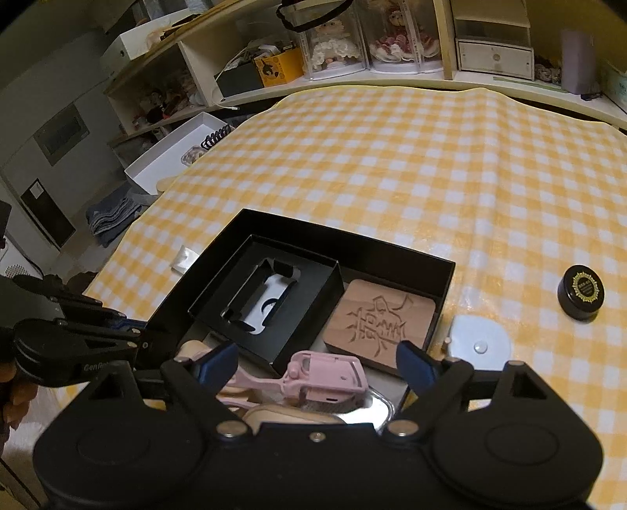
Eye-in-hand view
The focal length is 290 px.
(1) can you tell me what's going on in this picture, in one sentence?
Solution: a gripper is over an open black box holding a brown embossed block, a pink plastic item and other bits, on a table with a yellow and white checked cover and shelves of dolls behind it.
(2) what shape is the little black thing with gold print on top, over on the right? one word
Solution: round
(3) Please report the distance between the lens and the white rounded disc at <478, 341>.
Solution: 19.2 centimetres
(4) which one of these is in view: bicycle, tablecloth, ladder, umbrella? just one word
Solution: tablecloth
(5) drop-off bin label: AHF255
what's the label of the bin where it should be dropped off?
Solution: the bin label is AHF255.
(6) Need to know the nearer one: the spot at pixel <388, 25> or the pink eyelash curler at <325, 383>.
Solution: The pink eyelash curler at <325, 383>
